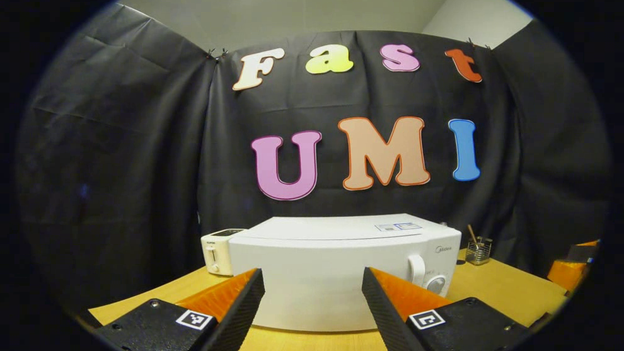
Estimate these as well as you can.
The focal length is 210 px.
How far does the microwave oven located at (343, 266) lie from the point of view of this shot?
a) 27 cm
b) 17 cm
a

What distance separates pixel (314, 242) from the camera?
a) 29 cm
b) 17 cm
a

Distance, the microwave oven located at (343, 266) to the white toaster located at (215, 252)?
a) 86 cm
b) 49 cm
b

What margin of depth does pixel (151, 104) have over pixel (300, 249)?
a) 16 cm
b) 30 cm
b

What's the z-distance of the white toaster located at (215, 252) from the camera?
a) 39 cm
b) 18 cm
c) 57 cm
d) 26 cm
c

depth of pixel (246, 130)
a) 86 cm
b) 28 cm
c) 50 cm
a

